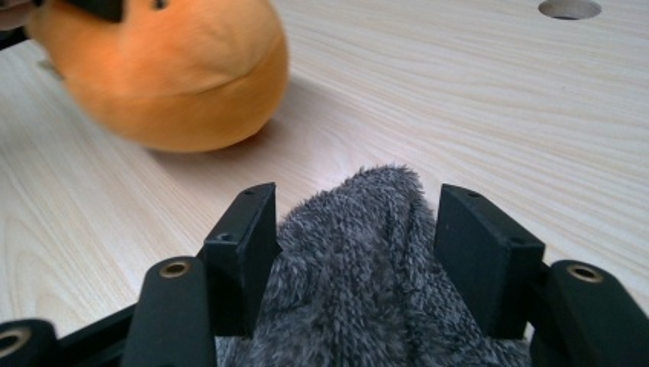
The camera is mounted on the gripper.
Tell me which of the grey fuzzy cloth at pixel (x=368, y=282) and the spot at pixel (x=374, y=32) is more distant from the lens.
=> The spot at pixel (x=374, y=32), I'd say.
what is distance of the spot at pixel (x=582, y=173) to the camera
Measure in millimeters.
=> 182 mm from the camera.
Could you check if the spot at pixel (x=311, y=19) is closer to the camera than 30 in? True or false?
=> true
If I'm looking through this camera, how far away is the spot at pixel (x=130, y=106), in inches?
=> Close to 6.9 in.
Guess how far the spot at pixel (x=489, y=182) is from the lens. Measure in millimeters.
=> Around 187 mm.
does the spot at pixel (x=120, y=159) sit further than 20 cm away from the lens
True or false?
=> true
